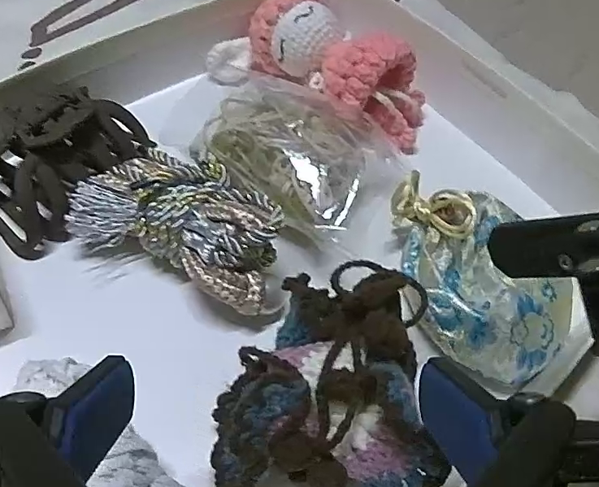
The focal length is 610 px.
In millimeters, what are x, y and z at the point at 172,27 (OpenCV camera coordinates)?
(-72, -123, 327)

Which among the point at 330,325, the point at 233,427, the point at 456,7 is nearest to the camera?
the point at 233,427

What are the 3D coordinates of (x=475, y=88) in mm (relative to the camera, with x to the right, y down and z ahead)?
(105, -92, 344)

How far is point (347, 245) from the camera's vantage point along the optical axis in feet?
0.977

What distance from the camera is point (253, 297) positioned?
249mm

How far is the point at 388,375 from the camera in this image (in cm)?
19.1

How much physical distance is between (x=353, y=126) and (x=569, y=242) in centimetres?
17.0

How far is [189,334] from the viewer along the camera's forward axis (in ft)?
0.845

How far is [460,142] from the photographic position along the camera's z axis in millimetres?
360

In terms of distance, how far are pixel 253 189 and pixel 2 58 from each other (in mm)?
213

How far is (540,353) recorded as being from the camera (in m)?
0.252

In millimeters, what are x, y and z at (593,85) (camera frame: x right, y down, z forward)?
(252, -133, 464)

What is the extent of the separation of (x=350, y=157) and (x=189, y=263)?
0.100 meters

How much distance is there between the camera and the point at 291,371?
8.10 inches

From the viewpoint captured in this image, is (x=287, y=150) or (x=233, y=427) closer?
(x=233, y=427)

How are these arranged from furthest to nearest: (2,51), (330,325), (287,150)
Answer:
(2,51) > (287,150) > (330,325)

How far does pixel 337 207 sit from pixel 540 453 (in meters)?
0.195

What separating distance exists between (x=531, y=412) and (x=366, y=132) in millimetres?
235

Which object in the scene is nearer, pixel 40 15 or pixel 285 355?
pixel 285 355

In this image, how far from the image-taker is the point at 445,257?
27.0cm

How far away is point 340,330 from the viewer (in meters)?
0.213

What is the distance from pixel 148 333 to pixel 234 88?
0.557 feet

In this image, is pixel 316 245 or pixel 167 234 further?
pixel 316 245
